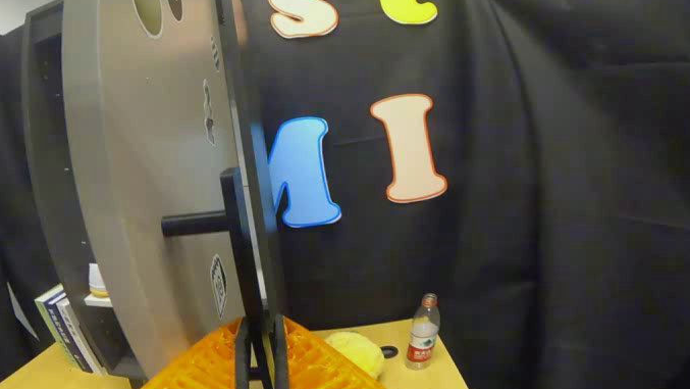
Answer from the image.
The segment joining the surface at 368,55 and the surface at 2,253 has a length of 1087 millimeters.
Measured from the camera, the surface at 2,253 is 517 millimeters away.
The distance from the camera to the surface at 492,382 is 785 millimeters.
The estimated depth of the surface at 20,220 from the camera is 528 millimeters.
From where the picture was taken, the surface at 368,55 is about 644 millimeters away.
